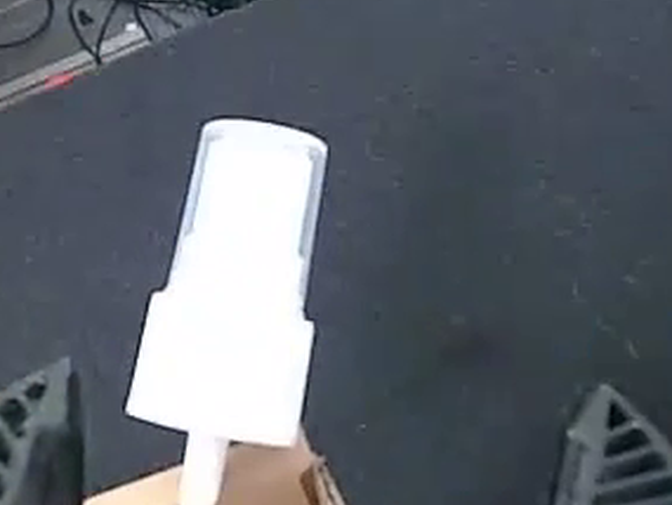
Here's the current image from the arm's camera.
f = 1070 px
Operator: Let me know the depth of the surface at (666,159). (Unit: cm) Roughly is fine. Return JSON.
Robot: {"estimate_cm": 22}
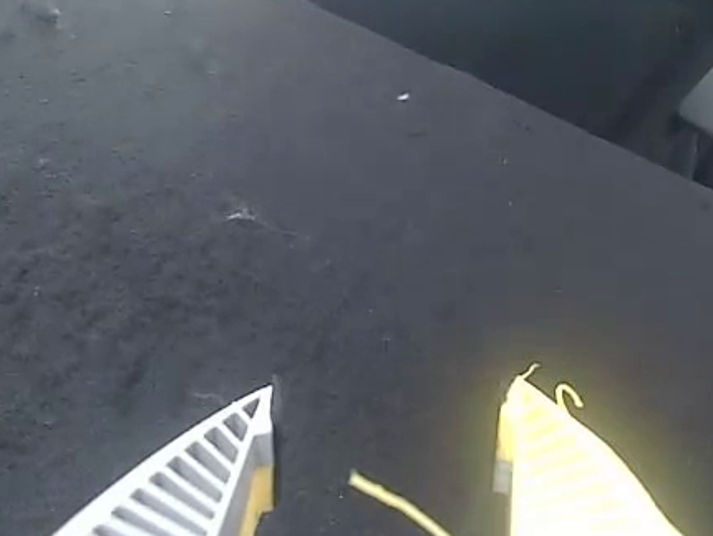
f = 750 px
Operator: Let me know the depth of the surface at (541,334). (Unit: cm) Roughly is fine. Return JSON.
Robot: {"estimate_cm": 35}
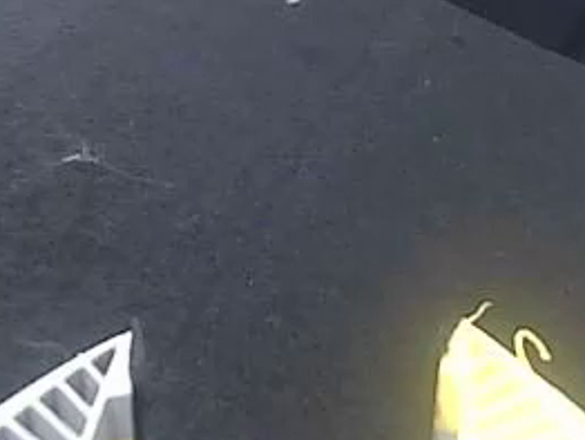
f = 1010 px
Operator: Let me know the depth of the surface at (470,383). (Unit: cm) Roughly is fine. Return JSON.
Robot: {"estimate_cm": 13}
